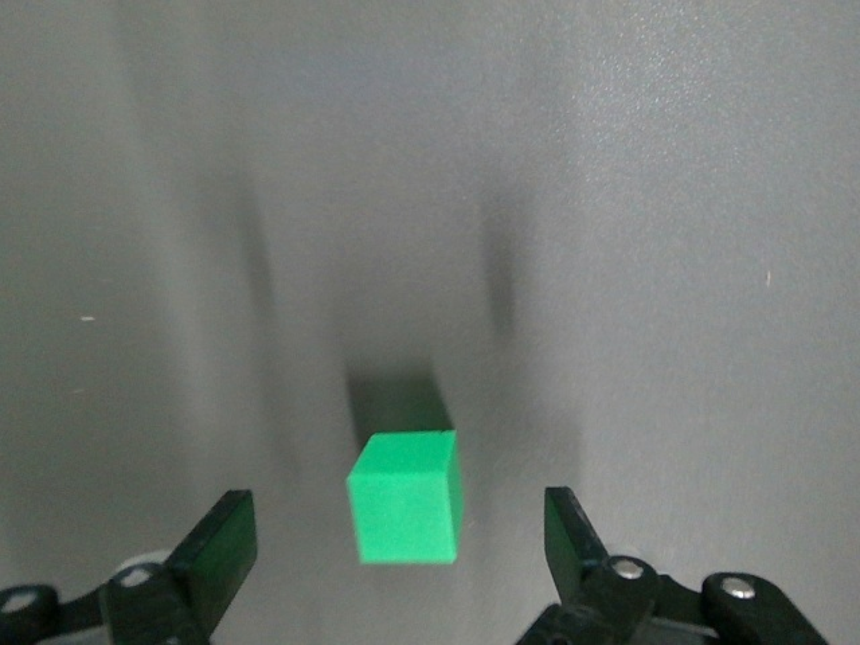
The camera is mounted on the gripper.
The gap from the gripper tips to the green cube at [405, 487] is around 1.5 cm.
